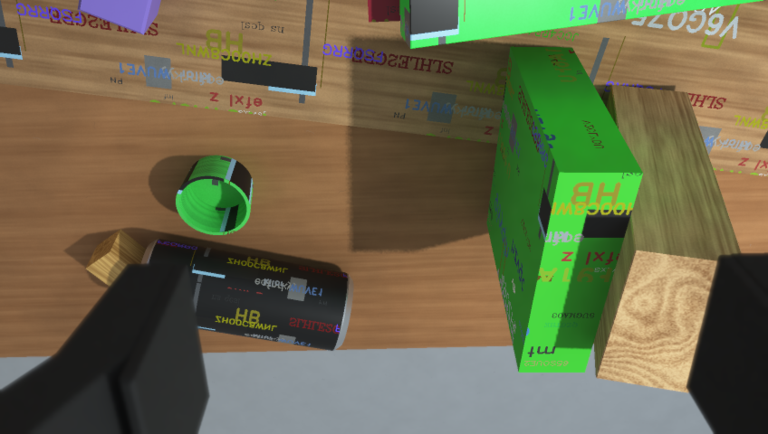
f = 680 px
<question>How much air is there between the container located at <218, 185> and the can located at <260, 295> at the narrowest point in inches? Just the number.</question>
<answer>0.7</answer>
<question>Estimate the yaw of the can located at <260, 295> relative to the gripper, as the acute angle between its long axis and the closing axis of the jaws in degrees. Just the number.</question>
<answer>15</answer>
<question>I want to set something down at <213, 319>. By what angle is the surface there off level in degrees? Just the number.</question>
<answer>0</answer>
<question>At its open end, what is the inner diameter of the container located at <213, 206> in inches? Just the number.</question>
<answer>1.6</answer>
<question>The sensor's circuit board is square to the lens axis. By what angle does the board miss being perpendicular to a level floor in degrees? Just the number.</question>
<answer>53</answer>
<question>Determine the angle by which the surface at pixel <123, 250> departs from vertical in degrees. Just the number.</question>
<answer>0</answer>
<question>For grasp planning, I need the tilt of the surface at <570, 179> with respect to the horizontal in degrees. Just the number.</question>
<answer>0</answer>
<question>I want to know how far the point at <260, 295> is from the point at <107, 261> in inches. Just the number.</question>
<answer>4.0</answer>
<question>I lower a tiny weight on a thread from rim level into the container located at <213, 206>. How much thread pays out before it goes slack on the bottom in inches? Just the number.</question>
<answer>0.9</answer>
